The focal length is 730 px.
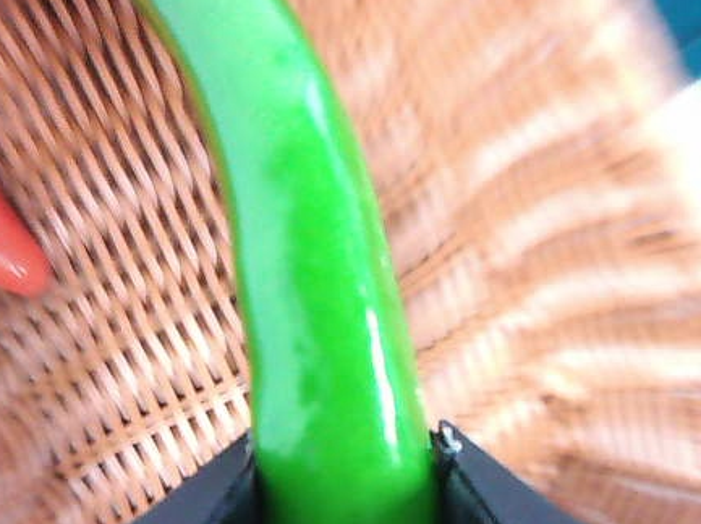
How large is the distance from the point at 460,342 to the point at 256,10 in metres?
0.127

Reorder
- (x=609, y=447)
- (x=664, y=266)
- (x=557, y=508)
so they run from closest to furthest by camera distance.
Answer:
(x=557, y=508)
(x=664, y=266)
(x=609, y=447)

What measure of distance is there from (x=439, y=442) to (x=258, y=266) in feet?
0.127

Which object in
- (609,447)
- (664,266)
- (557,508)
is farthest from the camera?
(609,447)

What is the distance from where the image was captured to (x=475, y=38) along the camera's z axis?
0.182 metres

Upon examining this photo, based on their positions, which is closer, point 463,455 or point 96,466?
point 463,455

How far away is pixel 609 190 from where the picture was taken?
6.64 inches

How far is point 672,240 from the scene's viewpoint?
6.51 inches

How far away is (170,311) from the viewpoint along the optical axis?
21.3cm

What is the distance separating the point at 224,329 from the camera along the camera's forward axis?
0.692 feet

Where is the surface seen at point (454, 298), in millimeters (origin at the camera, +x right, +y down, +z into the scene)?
(31, 11, 216)

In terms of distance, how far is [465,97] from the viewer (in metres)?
0.192

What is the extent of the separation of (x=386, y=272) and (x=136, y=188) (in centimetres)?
12.5

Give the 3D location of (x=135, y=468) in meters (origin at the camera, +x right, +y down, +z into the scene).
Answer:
(-0.061, 0.059, 0.206)

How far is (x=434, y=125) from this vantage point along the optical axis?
0.672 ft

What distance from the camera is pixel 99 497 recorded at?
0.205 meters

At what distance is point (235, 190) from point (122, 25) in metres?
0.127

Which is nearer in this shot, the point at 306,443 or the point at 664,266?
the point at 306,443

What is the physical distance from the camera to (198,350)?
21.0 cm

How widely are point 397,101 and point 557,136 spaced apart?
0.055m

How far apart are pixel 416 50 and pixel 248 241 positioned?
0.110 m

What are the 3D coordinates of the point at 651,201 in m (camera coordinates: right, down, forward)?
(0.067, -0.013, 0.165)

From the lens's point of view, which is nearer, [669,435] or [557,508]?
[557,508]
